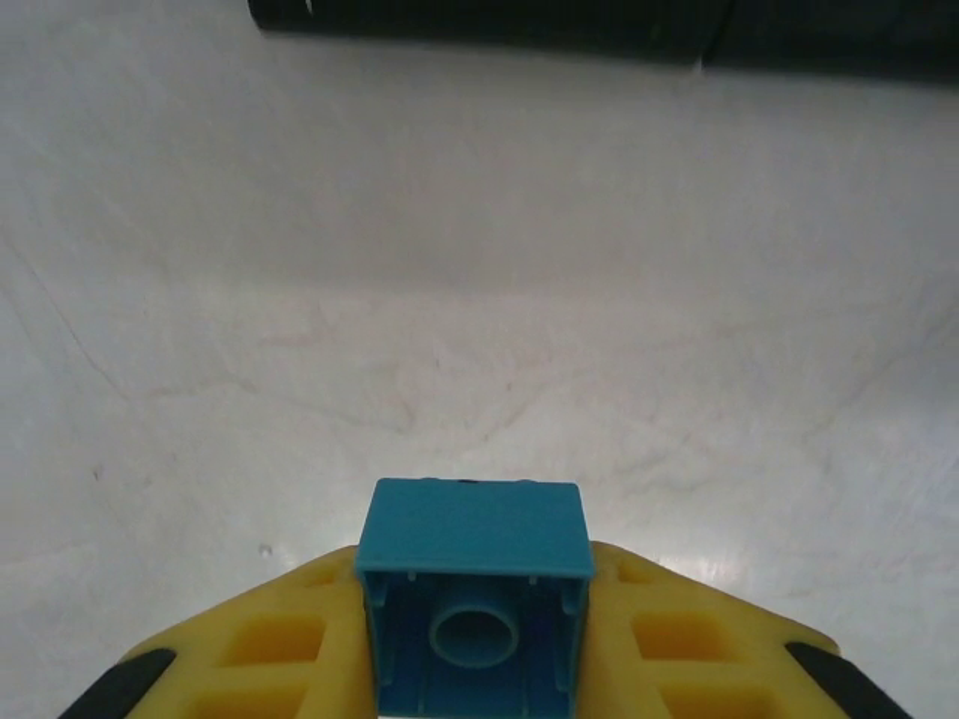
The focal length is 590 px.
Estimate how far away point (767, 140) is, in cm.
19.0
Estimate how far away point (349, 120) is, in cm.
18.4
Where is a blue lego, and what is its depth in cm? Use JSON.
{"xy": [474, 569], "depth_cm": 7.4}
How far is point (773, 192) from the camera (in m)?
0.192
